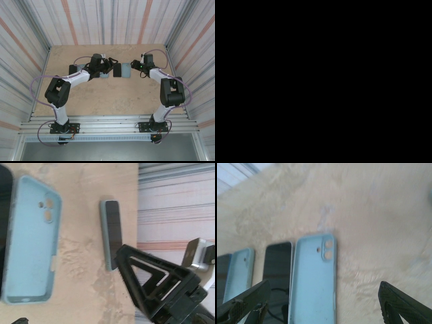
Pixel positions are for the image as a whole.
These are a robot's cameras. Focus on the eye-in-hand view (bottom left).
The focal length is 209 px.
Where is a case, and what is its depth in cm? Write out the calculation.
Location: (32, 240)
Endpoints: (26, 302), (38, 181)
Span in pixels = sqrt((38 - 26)^2 + (302 - 181)^2) = 122 px
Real span: about 15.3 cm
Distance = focal length * real span / span in pixels = 209 * 15.3 / 122 = 26.2 cm
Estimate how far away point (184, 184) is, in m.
0.63
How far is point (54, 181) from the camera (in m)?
0.30
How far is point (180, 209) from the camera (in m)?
0.63
